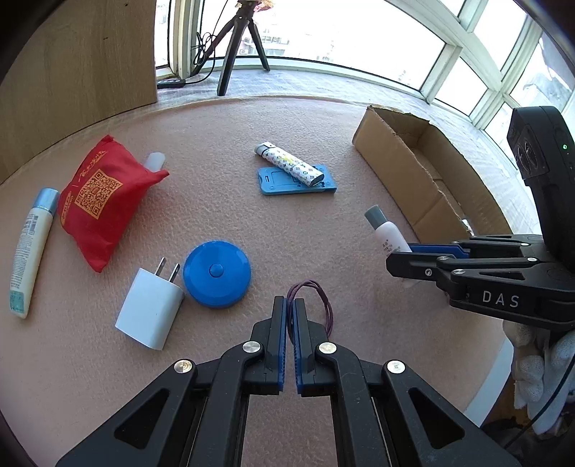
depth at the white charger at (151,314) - 0.116 m
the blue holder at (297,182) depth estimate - 0.215 m
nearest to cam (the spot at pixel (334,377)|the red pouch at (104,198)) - the spot at pixel (334,377)
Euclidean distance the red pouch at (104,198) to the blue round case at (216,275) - 0.109 m
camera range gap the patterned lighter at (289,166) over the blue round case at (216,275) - 0.063 m
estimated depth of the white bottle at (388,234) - 0.161 m
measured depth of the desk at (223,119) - 0.260 m
